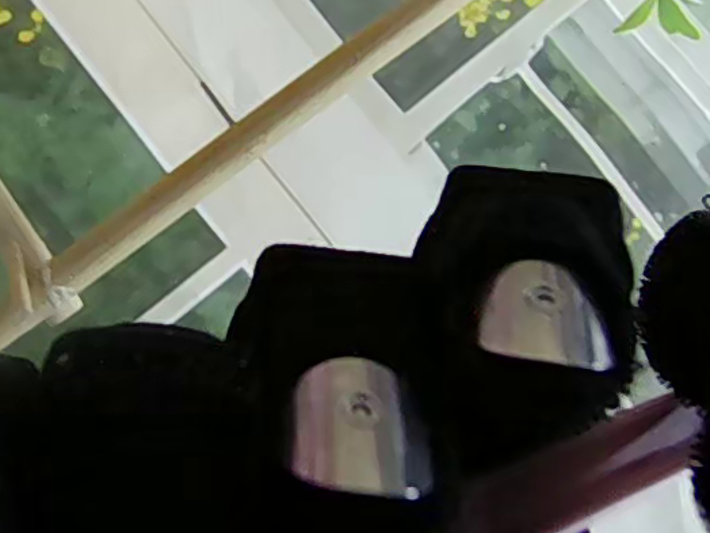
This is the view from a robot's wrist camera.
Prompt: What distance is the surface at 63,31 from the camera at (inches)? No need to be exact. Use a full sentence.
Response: The surface at 63,31 is at a depth of 16in.

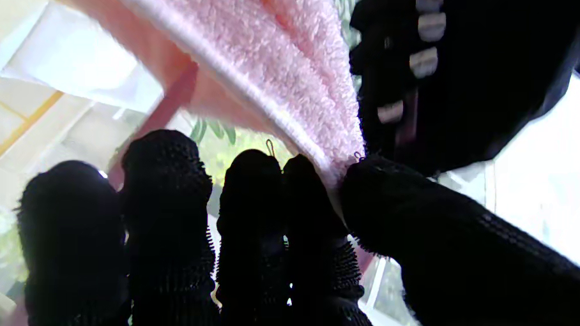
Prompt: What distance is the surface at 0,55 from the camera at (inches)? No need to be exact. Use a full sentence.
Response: The surface at 0,55 is at a depth of 17in.

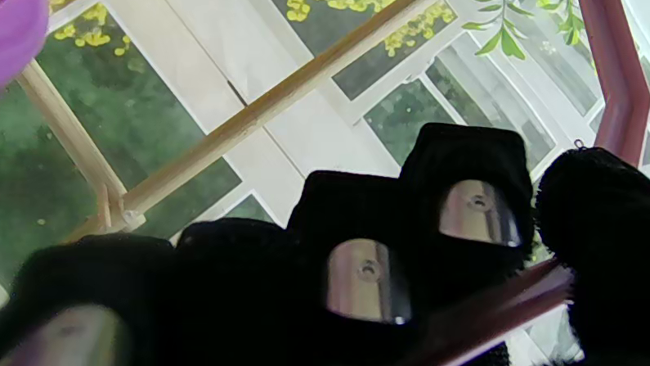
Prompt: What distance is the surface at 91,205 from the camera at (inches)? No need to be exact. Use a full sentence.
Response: The surface at 91,205 is at a depth of 16in.

